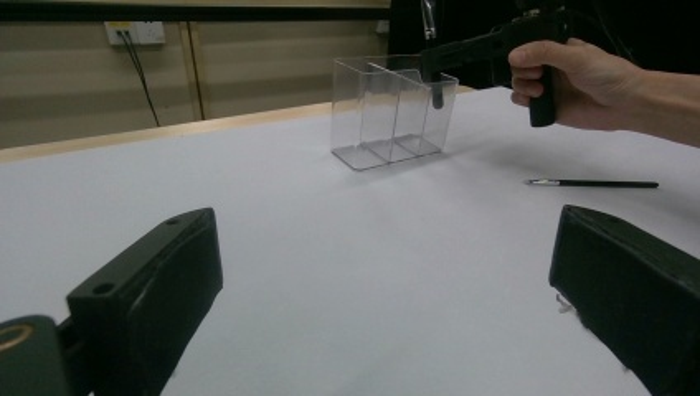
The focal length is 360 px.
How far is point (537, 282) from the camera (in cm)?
24.9
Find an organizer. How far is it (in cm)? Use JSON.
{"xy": [392, 109], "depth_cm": 35.2}
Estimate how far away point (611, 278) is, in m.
0.075
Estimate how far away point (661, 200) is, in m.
0.361
